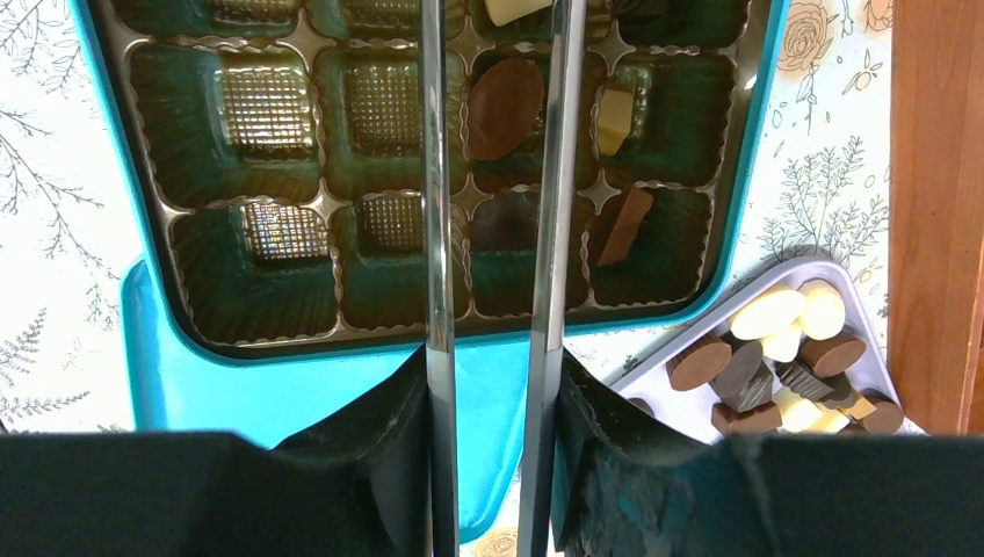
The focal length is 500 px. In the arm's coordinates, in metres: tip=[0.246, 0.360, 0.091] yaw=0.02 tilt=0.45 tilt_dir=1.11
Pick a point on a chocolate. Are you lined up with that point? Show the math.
Chocolate: pixel (507, 92)
Going straight down, the gripper lands at: (489, 333)
Offset right in the image ~ 0.016 m
Offset up in the image ~ 0.065 m
Image right, in the arm's axes = (cos(yaw), sin(yaw)) = (cos(0.02), sin(0.02)) = (1.000, 0.020)
Image up, in the arm's axes = (-sin(yaw), cos(yaw)) = (-0.020, 1.000)
Move = offset right * image right + offset up * image up = 0.016 * (1.000, 0.020) + 0.065 * (-0.020, 1.000) = (0.015, 0.065) m
Goal = tip + move = (0.246, 0.360) + (0.015, 0.065) = (0.261, 0.425) m
Distance to move = sqrt(0.015**2 + 0.065**2) = 0.067 m
Lined up (within 0.02 m)? 0.067 >= 0.02, so no
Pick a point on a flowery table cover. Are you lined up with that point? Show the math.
Flowery table cover: pixel (818, 200)
Going straight down, the gripper lands at: (489, 333)
Offset right in the image ~ 0.188 m
Offset up in the image ~ 0.004 m
Image right, in the arm's axes = (cos(yaw), sin(yaw)) = (cos(0.02), sin(0.02)) = (1.000, 0.020)
Image up, in the arm's axes = (-sin(yaw), cos(yaw)) = (-0.020, 1.000)
Move = offset right * image right + offset up * image up = 0.188 * (1.000, 0.020) + 0.004 * (-0.020, 1.000) = (0.188, 0.008) m
Goal = tip + move = (0.246, 0.360) + (0.188, 0.008) = (0.434, 0.368) m
Distance to move = sqrt(0.188**2 + 0.008**2) = 0.188 m
Lined up (within 0.02 m)? 0.188 >= 0.02, so no
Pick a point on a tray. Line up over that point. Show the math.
Tray: pixel (681, 409)
Going straight down, the gripper lands at: (489, 333)
Offset right in the image ~ 0.133 m
Offset up in the image ~ -0.123 m
Image right, in the arm's axes = (cos(yaw), sin(yaw)) = (cos(0.02), sin(0.02)) = (1.000, 0.020)
Image up, in the arm's axes = (-sin(yaw), cos(yaw)) = (-0.020, 1.000)
Move = offset right * image right + offset up * image up = 0.133 * (1.000, 0.020) + (-0.123) * (-0.020, 1.000) = (0.135, -0.120) m
Goal = tip + move = (0.246, 0.360) + (0.135, -0.120) = (0.381, 0.240) m
Distance to move = sqrt(0.135**2 + (-0.120)**2) = 0.181 m
Already lined up (within 0.02 m)? 0.181 >= 0.02, so no
